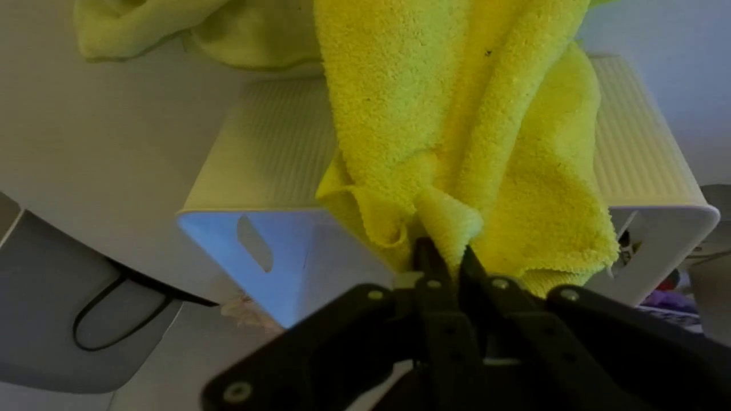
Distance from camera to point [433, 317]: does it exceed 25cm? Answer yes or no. No
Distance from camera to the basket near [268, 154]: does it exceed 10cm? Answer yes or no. Yes
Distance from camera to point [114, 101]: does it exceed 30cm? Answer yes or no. Yes
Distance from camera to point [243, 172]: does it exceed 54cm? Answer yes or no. No
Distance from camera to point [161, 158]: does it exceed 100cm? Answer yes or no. No
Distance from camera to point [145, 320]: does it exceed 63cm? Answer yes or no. Yes
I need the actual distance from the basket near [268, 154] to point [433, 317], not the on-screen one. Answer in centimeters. 25.3cm
